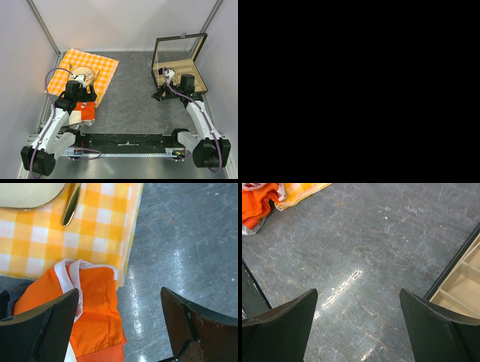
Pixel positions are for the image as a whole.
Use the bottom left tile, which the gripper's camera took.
Measured from the fingertips, the underwear located at [94, 309] is 99 mm away.
The checkered cloth located at [93, 228] has a depth from the camera of 260 mm.
The lateral move that lines the hand up with the checkered cloth located at [93, 228] is 48 mm left.
